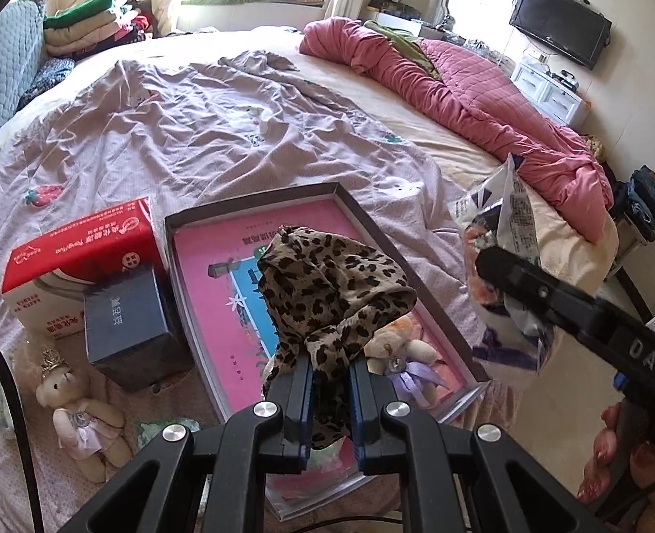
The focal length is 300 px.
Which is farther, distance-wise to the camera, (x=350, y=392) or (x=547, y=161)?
(x=547, y=161)

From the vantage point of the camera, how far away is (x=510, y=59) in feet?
5.33

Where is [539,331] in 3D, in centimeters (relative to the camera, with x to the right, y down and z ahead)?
(9.9, 3.0, 11.1)

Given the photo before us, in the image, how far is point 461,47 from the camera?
88.6 cm

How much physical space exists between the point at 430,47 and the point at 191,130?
3.339 ft

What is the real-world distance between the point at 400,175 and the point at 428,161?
0.07 metres

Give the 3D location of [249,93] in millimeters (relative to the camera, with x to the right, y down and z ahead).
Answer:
(-187, -411, 602)

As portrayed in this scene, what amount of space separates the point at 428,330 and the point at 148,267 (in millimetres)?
280

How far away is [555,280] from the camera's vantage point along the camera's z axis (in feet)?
0.34

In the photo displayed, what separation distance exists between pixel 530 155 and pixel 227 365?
2.637 ft

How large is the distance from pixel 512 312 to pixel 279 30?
2152mm

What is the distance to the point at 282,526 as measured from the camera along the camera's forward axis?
16.6cm

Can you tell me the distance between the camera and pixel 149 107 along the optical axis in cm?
45.8

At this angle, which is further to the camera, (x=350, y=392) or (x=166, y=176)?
(x=166, y=176)

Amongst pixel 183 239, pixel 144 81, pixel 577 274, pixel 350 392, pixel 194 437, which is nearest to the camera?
pixel 194 437

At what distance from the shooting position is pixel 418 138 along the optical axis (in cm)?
62.9

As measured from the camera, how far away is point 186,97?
1.785ft

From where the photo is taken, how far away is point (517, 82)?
4.830ft

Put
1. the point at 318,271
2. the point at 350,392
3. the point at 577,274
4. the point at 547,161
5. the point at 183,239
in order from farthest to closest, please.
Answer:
the point at 547,161, the point at 577,274, the point at 183,239, the point at 318,271, the point at 350,392

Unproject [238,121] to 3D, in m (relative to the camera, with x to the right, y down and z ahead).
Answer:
(-0.172, -0.279, 0.507)

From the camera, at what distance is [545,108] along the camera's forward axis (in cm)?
136.5

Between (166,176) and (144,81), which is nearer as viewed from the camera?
(166,176)

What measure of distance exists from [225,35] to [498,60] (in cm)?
206.8
